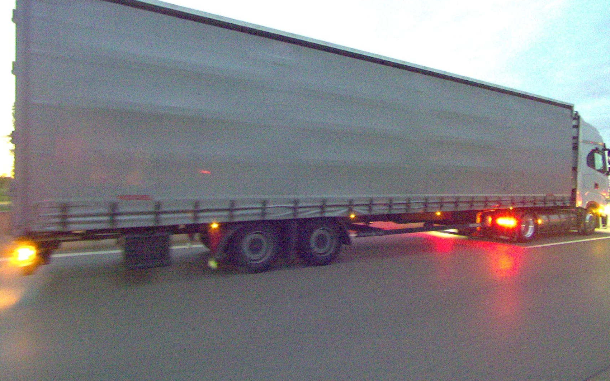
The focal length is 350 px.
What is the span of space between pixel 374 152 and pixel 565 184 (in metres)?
7.67

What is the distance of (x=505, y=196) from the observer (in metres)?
9.16

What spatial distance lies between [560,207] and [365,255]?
7290 mm

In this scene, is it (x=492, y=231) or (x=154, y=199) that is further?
(x=492, y=231)

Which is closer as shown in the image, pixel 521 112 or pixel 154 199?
pixel 154 199

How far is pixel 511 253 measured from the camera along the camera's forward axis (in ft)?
26.9

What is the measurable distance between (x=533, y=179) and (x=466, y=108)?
3.36m

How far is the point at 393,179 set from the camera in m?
7.32

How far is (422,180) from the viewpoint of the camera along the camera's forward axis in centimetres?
775

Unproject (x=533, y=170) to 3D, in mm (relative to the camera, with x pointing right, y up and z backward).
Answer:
(6414, 529, -9823)

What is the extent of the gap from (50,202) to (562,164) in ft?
41.9

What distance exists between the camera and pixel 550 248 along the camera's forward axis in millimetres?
8981

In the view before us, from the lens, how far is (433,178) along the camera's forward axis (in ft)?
26.0

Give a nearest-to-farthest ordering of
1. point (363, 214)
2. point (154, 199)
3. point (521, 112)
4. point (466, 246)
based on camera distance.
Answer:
point (154, 199) → point (363, 214) → point (466, 246) → point (521, 112)

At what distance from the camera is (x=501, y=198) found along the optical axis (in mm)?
9105

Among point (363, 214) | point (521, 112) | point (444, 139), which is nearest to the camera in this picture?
point (363, 214)

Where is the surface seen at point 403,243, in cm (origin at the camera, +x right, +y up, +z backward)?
(265, -138, -949)

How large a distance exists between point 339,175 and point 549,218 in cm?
803

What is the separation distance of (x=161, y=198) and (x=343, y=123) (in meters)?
3.44

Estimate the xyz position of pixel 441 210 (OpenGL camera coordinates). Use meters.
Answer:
(3.13, -0.45, -8.02)

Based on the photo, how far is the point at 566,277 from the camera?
6.04 meters

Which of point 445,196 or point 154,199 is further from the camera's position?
point 445,196

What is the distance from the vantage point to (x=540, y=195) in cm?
1012
